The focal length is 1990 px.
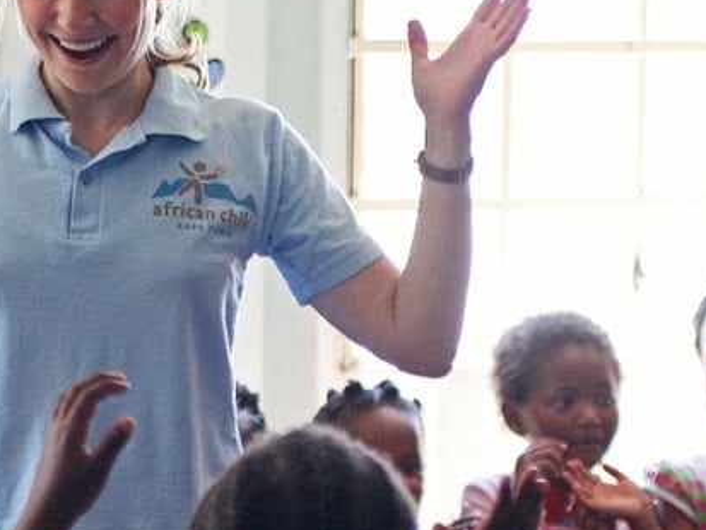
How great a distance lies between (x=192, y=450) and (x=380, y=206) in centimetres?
213

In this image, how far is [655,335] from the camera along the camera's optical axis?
4069 mm

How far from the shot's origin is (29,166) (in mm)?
1814

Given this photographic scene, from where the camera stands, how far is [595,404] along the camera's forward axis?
2.93 metres

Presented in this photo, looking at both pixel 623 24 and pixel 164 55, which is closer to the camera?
pixel 164 55

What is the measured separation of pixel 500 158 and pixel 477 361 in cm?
41

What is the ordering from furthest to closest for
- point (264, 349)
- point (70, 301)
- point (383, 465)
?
1. point (264, 349)
2. point (70, 301)
3. point (383, 465)

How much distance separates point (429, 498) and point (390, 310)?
2034mm

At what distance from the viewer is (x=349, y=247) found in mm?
1910

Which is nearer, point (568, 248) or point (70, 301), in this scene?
point (70, 301)

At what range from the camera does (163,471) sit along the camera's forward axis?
1.76 m

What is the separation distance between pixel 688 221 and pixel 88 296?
2534mm

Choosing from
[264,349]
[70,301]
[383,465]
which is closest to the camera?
[383,465]

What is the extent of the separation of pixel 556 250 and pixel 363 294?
2164mm

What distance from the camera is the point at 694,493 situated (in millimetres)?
2916

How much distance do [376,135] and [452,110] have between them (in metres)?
1.98

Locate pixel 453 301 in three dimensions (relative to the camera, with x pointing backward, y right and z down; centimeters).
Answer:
(-186, 9, 3)

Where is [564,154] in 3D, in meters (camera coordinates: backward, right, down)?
(-4.06, 0.42, -0.22)

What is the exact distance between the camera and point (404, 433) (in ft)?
9.68

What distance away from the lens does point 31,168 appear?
71.4 inches

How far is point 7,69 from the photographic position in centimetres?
356

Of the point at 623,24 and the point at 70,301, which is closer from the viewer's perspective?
the point at 70,301

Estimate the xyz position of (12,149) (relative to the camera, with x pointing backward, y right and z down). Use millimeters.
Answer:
(-1827, -314, -108)
